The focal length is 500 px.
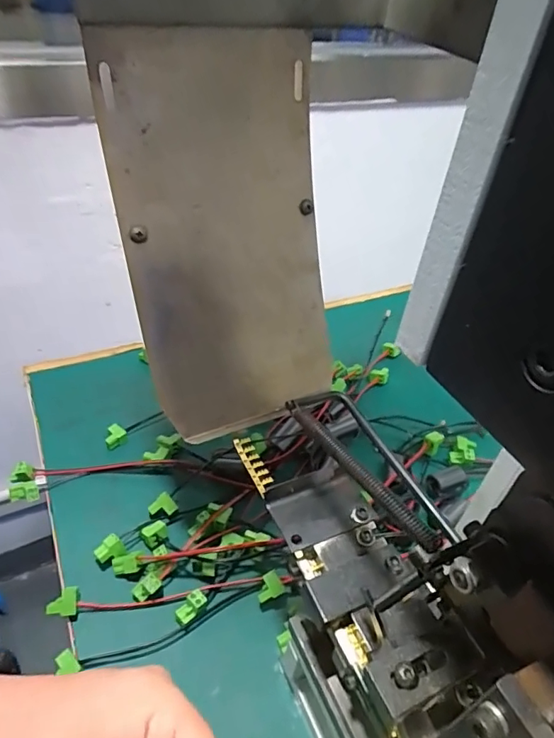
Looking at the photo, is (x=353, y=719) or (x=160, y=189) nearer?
(x=353, y=719)

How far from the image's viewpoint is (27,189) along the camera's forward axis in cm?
66.3

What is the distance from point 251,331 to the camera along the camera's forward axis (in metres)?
0.32

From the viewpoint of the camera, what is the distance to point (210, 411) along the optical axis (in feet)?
0.99

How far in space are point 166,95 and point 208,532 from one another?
0.905ft

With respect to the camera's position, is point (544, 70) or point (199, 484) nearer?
point (544, 70)

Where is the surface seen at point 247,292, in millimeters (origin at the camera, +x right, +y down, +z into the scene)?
(-19, -49, 320)

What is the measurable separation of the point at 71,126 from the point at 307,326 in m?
0.47

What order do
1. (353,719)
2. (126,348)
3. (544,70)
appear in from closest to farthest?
(544,70) → (353,719) → (126,348)

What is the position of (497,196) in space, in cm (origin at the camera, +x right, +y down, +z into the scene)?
(4.5, -3.5, 10.3)

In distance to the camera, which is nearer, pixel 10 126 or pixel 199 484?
pixel 199 484

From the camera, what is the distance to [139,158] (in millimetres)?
260

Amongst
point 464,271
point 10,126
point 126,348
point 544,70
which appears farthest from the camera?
point 10,126

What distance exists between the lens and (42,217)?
2.293 ft

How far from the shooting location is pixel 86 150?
634mm

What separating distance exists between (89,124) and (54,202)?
0.13 meters

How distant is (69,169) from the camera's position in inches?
25.56

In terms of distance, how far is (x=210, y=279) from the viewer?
0.996ft

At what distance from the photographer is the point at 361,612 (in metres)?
0.22

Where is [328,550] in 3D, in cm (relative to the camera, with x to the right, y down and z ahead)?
(2.5, 8.9, 24.7)

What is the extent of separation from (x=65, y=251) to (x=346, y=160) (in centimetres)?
53.4

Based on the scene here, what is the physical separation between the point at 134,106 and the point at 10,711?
0.927 feet

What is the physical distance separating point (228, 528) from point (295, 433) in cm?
9.5
